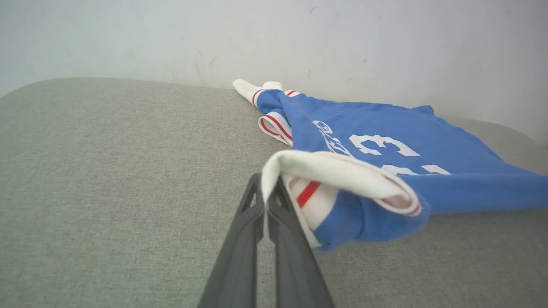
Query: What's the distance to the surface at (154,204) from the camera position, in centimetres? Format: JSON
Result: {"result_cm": 18.5}
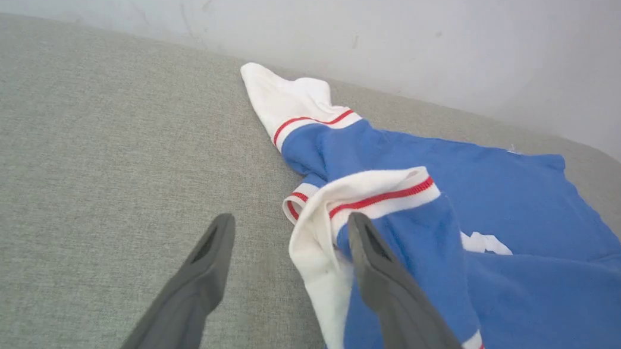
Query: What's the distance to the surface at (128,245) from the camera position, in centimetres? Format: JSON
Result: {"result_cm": 17.4}
